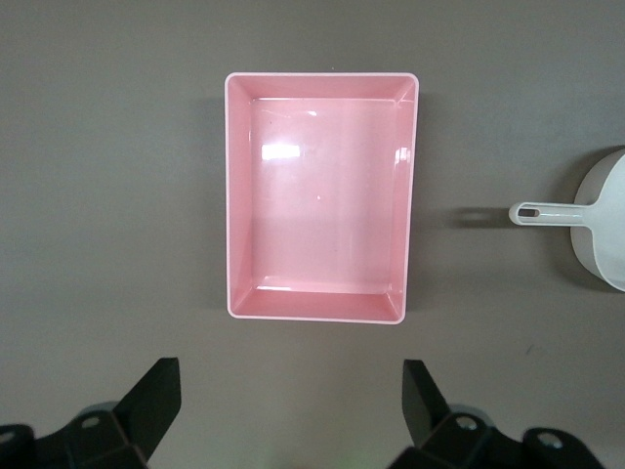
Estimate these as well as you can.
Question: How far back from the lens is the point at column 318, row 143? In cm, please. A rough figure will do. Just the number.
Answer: 58

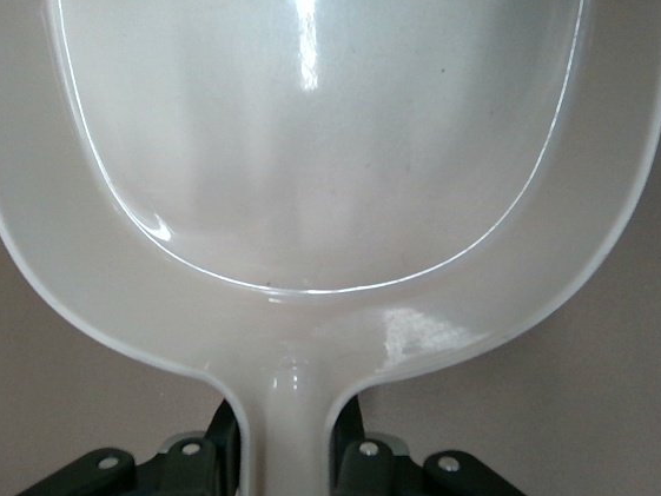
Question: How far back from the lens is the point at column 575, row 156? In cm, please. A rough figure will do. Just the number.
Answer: 18

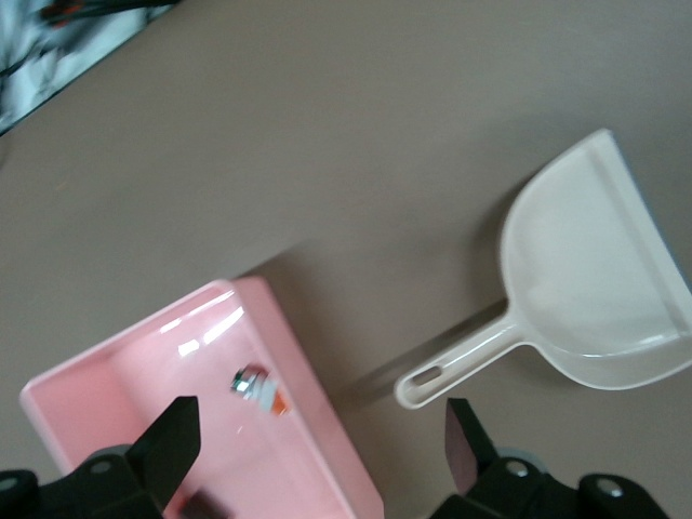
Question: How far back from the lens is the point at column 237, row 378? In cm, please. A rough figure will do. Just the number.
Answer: 46

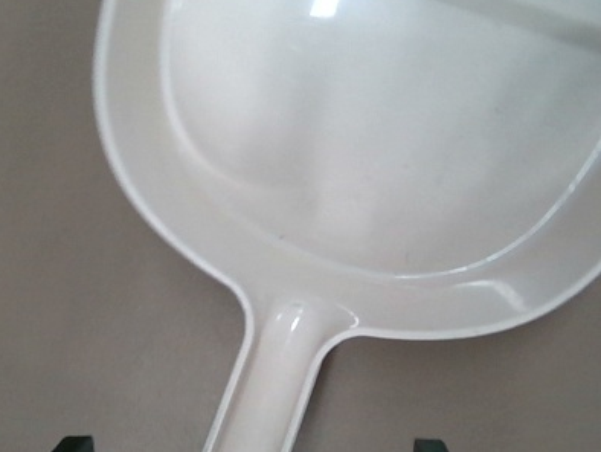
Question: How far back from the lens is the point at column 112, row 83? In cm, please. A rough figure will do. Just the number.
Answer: 26

